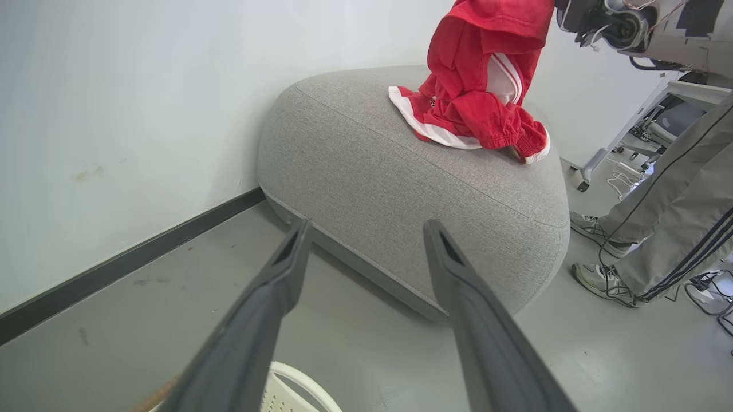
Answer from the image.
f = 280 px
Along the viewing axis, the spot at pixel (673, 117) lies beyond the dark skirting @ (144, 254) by 238.4 centimeters.
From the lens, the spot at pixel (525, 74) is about 38.7 centimeters away.
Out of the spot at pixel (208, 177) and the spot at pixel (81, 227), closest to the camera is the spot at pixel (81, 227).
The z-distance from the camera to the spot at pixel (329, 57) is 61.2 centimeters.
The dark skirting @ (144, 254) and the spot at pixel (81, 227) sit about 12.3 centimeters from each other.
